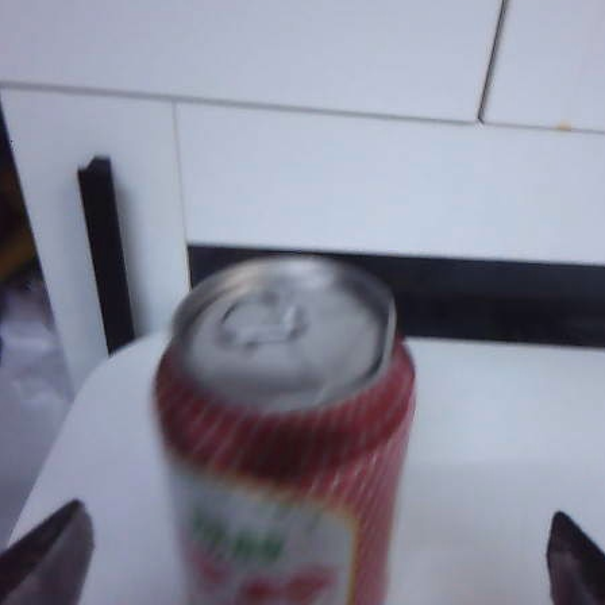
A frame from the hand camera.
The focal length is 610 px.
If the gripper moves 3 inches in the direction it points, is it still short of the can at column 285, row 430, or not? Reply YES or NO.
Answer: NO
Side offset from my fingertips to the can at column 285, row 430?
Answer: 0.4 inches to the left
